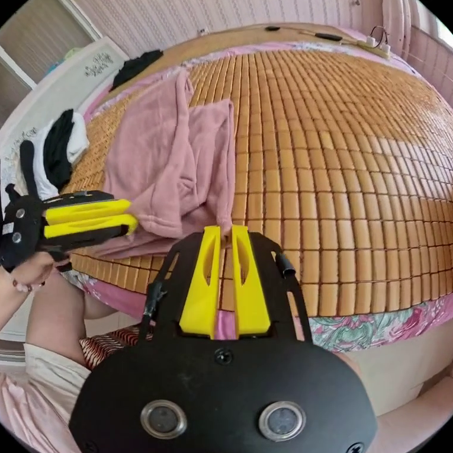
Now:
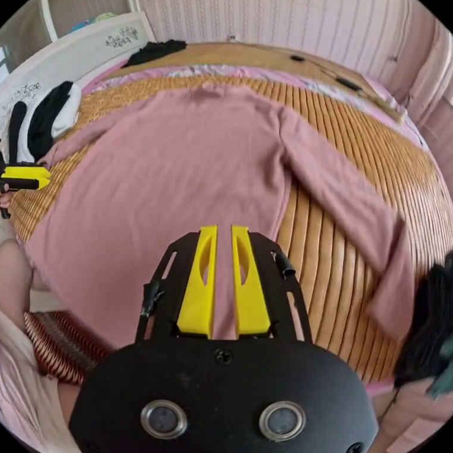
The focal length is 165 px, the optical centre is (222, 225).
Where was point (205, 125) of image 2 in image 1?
[226, 98]
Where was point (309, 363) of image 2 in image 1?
on the gripper
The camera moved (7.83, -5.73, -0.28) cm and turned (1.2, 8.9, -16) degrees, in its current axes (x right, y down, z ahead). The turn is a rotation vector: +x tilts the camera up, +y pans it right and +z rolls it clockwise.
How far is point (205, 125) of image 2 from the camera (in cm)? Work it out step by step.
In image 1: (226, 98)
Lens distortion: too large to triangulate
Depth by eye: about 33.7 cm
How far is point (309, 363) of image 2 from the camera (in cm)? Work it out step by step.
In image 1: it moves with the camera, so can't triangulate
Depth by eye: about 3.9 cm
